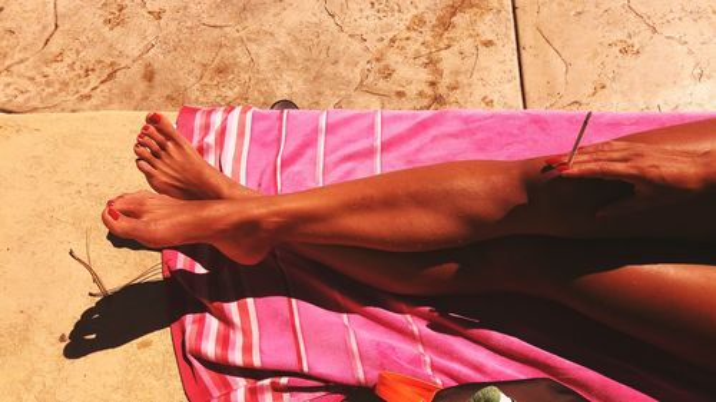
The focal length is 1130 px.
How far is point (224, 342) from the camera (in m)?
1.583
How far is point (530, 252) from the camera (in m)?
1.466
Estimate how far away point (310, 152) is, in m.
1.730
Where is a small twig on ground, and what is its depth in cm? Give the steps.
Position in the image: (92, 272)
Opposite edges: (70, 249), (108, 293)
Size in the image = √((108 - 70)² + (293 - 249)²) = 58 px
Actual size ≈ 8.5 cm
Distance from the camera = focal length × actual size / size in the image = 1130 × 8.5 / 58 = 165.6 cm
